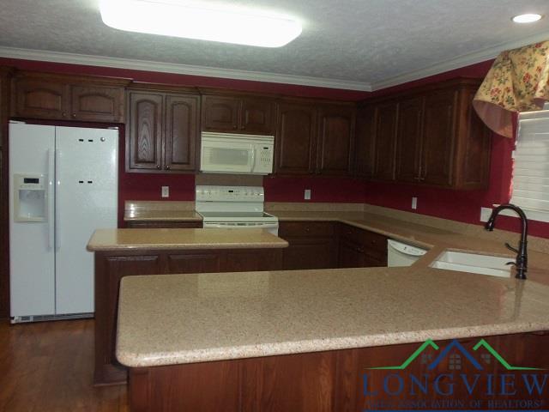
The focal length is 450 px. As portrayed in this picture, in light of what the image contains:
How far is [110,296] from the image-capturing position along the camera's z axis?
9.12 feet

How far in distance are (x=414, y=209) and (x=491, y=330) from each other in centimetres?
327

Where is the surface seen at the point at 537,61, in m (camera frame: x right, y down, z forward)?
(1.75, -0.96, 3.00)

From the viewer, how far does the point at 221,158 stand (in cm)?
455

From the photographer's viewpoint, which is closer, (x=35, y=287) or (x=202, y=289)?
(x=202, y=289)

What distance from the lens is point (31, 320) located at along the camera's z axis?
3922 mm

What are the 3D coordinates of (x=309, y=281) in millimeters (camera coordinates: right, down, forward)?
(146, 315, 1888)

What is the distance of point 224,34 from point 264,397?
2545mm

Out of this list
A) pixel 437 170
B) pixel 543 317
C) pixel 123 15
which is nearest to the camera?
pixel 543 317

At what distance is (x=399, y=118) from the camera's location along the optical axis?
168 inches

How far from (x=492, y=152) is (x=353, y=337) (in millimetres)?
2867

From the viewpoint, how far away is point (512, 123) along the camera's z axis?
11.1 feet

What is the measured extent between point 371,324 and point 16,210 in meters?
3.49

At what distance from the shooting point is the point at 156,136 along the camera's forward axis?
439 centimetres

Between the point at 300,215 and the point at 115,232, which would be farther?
the point at 300,215

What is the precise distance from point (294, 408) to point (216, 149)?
3.38 metres

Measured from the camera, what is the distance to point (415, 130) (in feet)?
13.2

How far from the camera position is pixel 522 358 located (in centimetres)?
168

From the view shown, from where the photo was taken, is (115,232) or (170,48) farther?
(170,48)

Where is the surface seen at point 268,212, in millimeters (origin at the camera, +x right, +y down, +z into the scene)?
(-72, 72, 5004)

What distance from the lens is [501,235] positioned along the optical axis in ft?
11.5

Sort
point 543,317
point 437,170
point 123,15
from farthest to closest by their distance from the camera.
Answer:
point 437,170, point 123,15, point 543,317

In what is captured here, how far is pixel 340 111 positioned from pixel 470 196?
5.70ft
